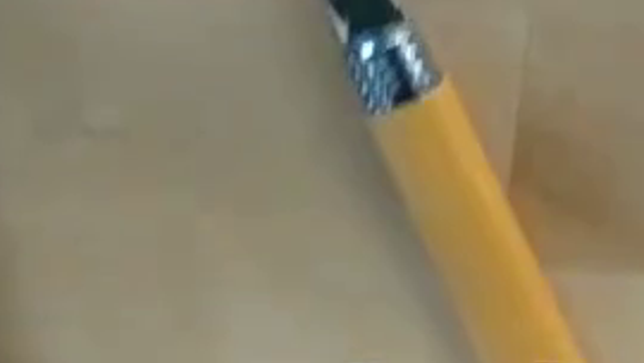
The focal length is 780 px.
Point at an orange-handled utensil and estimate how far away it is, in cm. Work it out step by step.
Pixel: (447, 192)
Endpoints: (375, 136), (458, 93)
Size in the image = √((458 − 375)² + (136 − 93)²) = 93 px
Real size ≈ 1.4 cm
Depth = focal length × real size / size in the image = 780 × 1.4 / 93 = 11.7 cm
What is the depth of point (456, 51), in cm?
11.4
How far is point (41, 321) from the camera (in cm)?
15.7
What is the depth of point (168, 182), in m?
0.134
